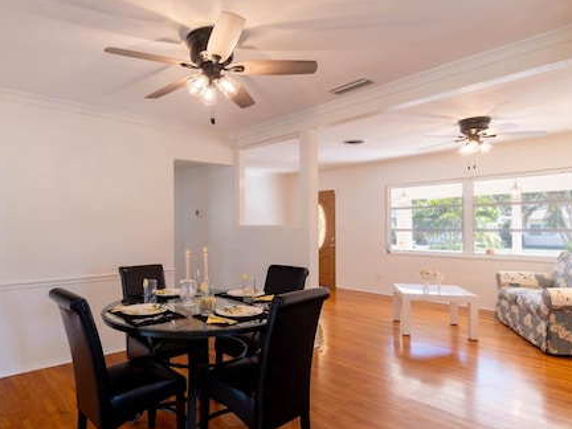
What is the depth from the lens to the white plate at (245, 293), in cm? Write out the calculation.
Edges: (226, 293), (264, 293)
Physical size across the line of sight ≈ 28.9 cm
Size in the image = 264 - 226 = 38 px
Focal length ≈ 390 px
Distance = focal length * physical size / size in the image = 390 * 28.9 / 38 = 296.6 cm
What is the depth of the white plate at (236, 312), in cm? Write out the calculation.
Edges: (214, 311), (264, 311)
Physical size across the line of sight ≈ 30.0 cm
Size in the image = 264 - 214 = 50 px
Distance = focal length * physical size / size in the image = 390 * 30.0 / 50 = 234.0 cm
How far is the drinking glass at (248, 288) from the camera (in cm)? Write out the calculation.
Edges: (247, 273), (247, 303)
Physical size across the line of sight ≈ 21.5 cm
Size in the image = 303 - 273 = 30 px
Distance = focal length * physical size / size in the image = 390 * 21.5 / 30 = 279.5 cm
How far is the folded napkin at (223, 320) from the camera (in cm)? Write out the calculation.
Edges: (206, 320), (237, 321)
Physical size across the line of sight ≈ 17.5 cm
Size in the image = sqrt((237 - 206)^2 + (321 - 320)^2) = 31 px
Distance = focal length * physical size / size in the image = 390 * 17.5 / 31 = 220.2 cm
